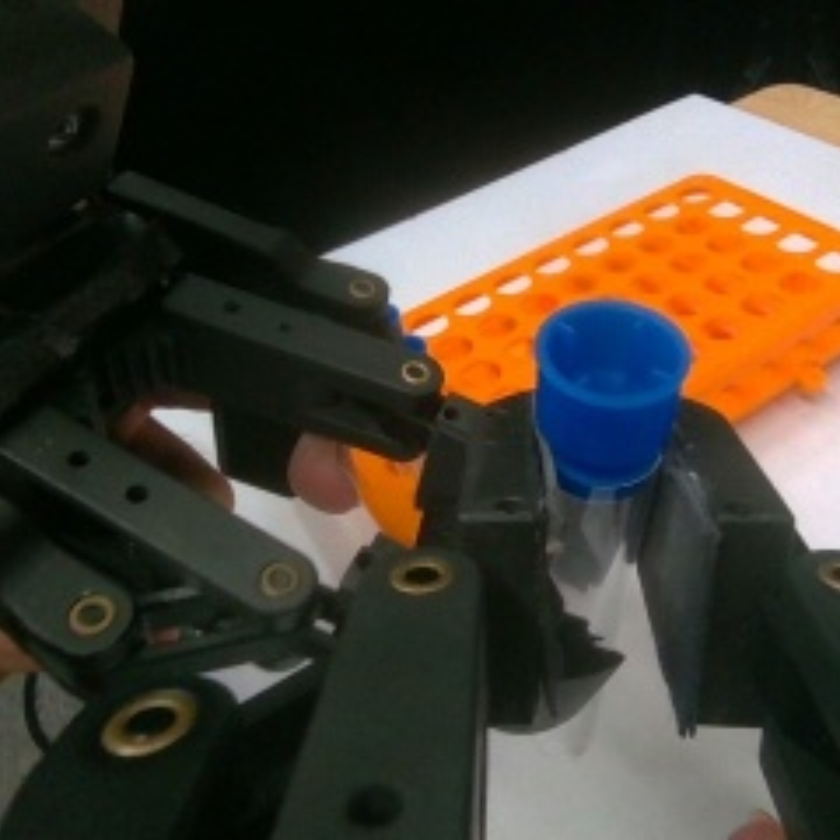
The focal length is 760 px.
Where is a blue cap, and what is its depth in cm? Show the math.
Position in the image: (614, 348)
Edges: (612, 302), (612, 488)
Apparent size = 488 - 302 = 186 px
Actual size ≈ 1.8 cm
Depth = focal length · actual size / apparent size = 760 · 1.8 / 186 = 7.4 cm
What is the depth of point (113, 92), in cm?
13.6
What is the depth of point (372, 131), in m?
1.04
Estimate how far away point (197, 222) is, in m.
0.15
